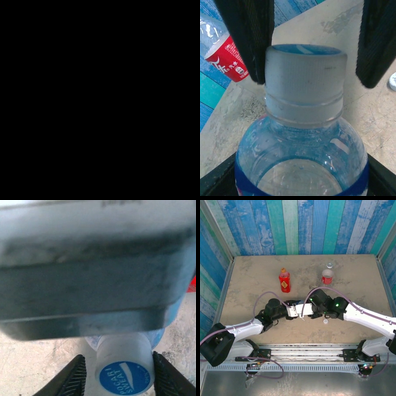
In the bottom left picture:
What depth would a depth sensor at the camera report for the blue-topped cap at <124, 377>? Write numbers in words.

eight centimetres

